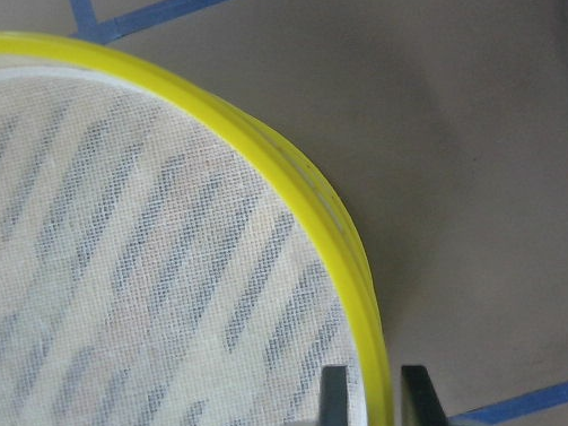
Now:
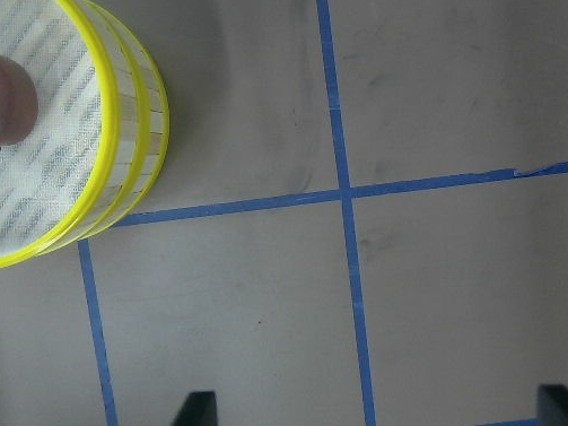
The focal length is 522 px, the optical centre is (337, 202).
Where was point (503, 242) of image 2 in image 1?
out of view
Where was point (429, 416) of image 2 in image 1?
out of view
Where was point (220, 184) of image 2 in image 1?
[481, 372]
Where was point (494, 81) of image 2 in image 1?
out of view
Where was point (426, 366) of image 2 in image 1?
out of view
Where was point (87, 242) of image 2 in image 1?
out of view
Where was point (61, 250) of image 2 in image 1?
out of view
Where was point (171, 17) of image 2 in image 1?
[342, 93]
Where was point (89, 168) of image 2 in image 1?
out of view
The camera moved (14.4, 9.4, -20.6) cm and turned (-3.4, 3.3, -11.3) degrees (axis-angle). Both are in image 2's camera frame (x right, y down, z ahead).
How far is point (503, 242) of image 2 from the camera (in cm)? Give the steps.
Match in image 1: out of view, so can't triangulate
Depth ~ 47.3 cm
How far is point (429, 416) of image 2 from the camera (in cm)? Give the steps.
Match in image 1: out of view, so can't triangulate
Depth ~ 49.1 cm
